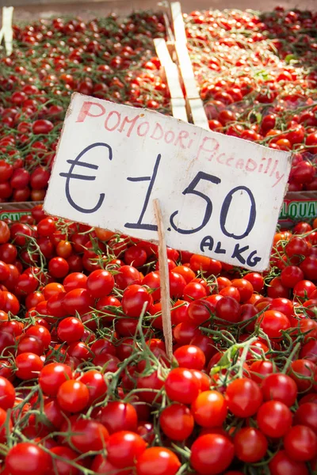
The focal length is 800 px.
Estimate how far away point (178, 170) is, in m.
0.86
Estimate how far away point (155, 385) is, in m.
0.77
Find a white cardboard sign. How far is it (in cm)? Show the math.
Position in the image: (172, 173)
Edges: (58, 147), (276, 214)
Span in the image = √((276 - 58)² + (214 - 147)²) = 228 px
Physical span ≈ 24.7 cm
Depth = focal length × physical span / span in the image = 800 × 24.7 / 228 = 86.7 cm
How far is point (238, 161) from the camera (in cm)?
86.4
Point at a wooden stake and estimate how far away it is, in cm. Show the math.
Position in the image: (164, 280)
Edges: (158, 199), (170, 358)
Span in the image = √((170 - 158)² + (358 - 199)²) = 159 px
Physical span ≈ 16.8 cm
Depth = focal length × physical span / span in the image = 800 × 16.8 / 159 = 84.5 cm
